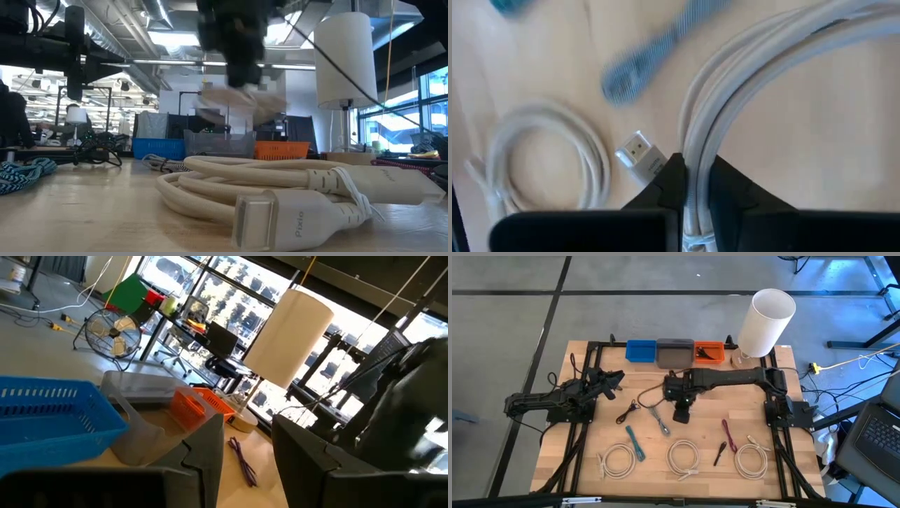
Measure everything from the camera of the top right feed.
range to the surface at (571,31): 24 centimeters
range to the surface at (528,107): 26 centimeters
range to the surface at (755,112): 21 centimeters
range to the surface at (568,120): 25 centimeters
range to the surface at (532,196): 27 centimeters
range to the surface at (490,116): 27 centimeters
